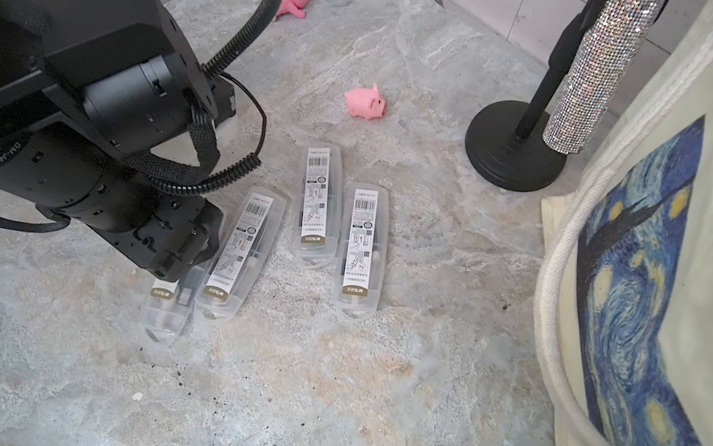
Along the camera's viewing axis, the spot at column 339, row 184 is 17.3 in out.
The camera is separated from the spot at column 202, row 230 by 13.2 in.
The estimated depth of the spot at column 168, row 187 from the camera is 10.6 in.
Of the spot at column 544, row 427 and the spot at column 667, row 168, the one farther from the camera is the spot at column 544, row 427.
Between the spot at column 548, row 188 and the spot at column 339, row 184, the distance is 9.3 in.
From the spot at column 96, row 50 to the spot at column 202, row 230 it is 6.7 in.
